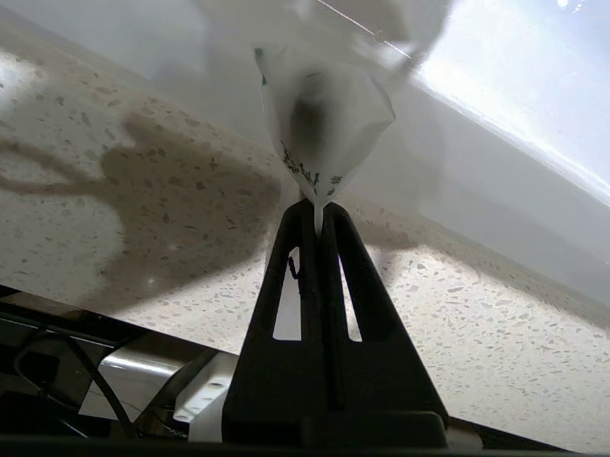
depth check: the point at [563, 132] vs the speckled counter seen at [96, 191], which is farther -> The point at [563, 132]
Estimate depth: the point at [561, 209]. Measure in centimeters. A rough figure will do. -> 28 centimeters
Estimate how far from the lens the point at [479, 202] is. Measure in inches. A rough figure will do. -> 10 inches
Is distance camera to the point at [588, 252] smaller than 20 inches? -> Yes
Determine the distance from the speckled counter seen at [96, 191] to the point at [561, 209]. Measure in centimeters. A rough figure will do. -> 28 centimeters
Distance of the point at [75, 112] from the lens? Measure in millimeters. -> 119 millimeters
